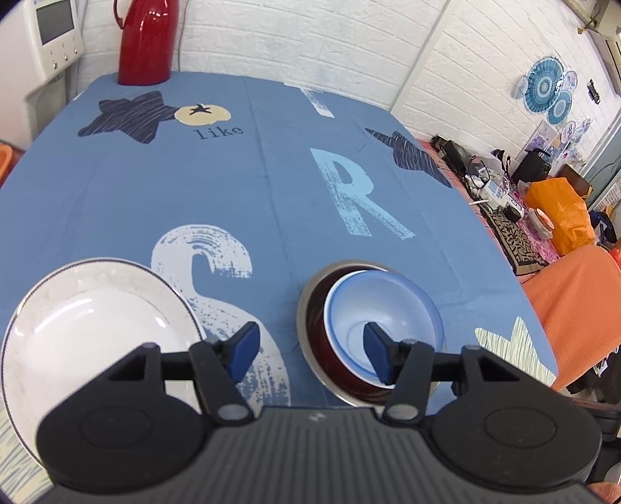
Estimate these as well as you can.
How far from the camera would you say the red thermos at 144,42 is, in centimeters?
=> about 40.7 centimeters
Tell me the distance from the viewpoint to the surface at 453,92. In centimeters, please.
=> about 84.1 centimeters
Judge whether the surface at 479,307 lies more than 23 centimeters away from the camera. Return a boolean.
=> true
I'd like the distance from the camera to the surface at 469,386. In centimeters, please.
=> about 6.7 centimeters
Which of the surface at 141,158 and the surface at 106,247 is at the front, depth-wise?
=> the surface at 106,247
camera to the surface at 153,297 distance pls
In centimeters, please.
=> about 19.7 centimeters
